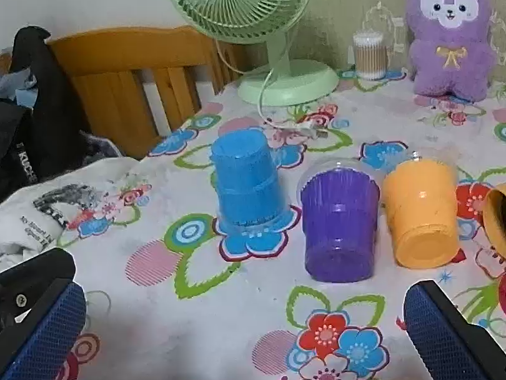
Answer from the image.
If a function returns true when its first argument is farther from the camera, does `check(the purple plush toy, the purple cup at pixel (338,198))` return true?
yes
To shift a zoomed-in viewing window from the purple plush toy over to the purple cup at pixel (338,198), would the window move left or right?
left
If the image were rotated by four quarter turns, would the purple plush toy sit on the left or right?
right
If someone denied that the purple plush toy is farther from the camera than the purple cup at pixel (338,198), would they be wrong or right?
wrong
If this photo were printed across a two-page spread, which page would the purple cup at pixel (338,198) be on, right or left?
right
If fog creeps into the image from the top edge, which of the purple plush toy or the purple cup at pixel (338,198) is swallowed first?
the purple plush toy
